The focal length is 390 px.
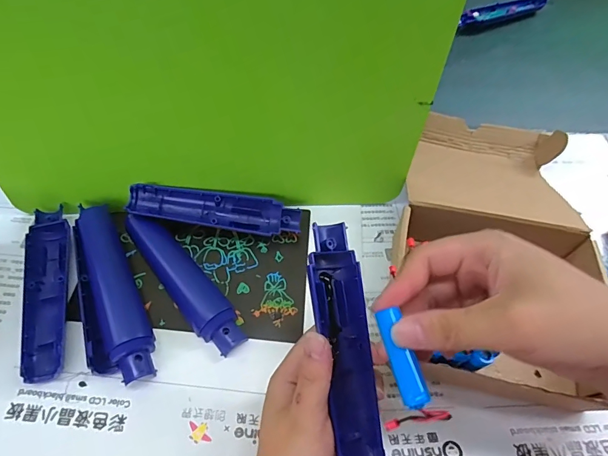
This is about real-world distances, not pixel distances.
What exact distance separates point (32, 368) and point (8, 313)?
2.69 inches

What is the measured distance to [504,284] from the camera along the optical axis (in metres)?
0.210

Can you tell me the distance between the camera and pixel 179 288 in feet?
1.127

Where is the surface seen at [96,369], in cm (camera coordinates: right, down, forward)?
(-16.3, 11.1, 29.6)

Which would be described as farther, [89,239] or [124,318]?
[89,239]

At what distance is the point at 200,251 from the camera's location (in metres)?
0.382

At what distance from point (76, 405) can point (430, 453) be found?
27.3cm

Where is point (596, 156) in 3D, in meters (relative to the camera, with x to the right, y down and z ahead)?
(0.340, -0.084, 0.488)

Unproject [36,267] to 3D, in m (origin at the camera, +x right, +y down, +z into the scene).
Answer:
(-0.247, 0.037, 0.344)

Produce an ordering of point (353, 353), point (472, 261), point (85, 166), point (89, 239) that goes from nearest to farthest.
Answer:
1. point (472, 261)
2. point (353, 353)
3. point (89, 239)
4. point (85, 166)

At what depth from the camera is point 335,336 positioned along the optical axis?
278 mm

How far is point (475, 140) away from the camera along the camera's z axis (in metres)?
0.484

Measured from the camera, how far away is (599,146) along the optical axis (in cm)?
49.8

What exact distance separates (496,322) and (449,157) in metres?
0.310

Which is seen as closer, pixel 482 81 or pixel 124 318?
pixel 124 318

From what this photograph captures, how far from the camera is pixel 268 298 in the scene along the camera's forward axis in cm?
36.1

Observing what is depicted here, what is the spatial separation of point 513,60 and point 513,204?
1.105 feet

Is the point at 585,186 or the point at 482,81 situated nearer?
the point at 585,186

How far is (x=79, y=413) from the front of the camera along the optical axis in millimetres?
291

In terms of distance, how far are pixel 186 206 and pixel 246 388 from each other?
0.593 ft

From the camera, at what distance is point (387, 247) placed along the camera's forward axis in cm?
40.2

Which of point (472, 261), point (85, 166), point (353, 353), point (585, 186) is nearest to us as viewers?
point (472, 261)

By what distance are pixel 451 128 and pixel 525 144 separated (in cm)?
8.8
